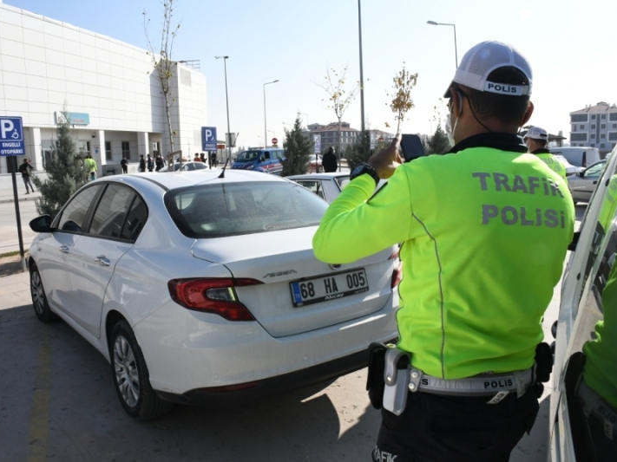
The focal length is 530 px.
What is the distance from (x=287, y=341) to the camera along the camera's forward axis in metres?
3.11

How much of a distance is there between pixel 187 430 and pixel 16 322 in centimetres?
351

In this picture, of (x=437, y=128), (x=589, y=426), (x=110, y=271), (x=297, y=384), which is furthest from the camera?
(x=437, y=128)

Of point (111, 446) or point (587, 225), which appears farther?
point (111, 446)

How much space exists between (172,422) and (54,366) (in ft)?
5.51

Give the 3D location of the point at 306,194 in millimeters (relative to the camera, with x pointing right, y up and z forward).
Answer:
(-15, 305, 4434)

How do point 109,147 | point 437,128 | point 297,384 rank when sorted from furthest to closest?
point 109,147, point 437,128, point 297,384

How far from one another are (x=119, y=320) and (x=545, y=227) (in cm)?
305

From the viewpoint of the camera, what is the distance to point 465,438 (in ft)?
5.14

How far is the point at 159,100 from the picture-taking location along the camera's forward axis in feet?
165

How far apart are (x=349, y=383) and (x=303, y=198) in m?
1.55

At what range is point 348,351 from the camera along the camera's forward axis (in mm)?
3347

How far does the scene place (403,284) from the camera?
1.69m

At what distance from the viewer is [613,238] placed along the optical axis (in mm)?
1674

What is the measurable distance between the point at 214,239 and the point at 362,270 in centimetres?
99

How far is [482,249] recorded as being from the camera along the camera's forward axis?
1516 mm

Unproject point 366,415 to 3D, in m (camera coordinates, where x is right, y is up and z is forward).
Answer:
(0.41, -1.31, 3.74)

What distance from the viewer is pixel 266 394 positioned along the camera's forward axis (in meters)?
3.09

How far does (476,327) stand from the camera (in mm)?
1574

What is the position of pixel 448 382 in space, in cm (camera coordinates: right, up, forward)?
(41, -45, 157)

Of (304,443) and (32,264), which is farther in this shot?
(32,264)

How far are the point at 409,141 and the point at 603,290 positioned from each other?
0.82 metres

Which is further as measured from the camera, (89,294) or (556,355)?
(89,294)
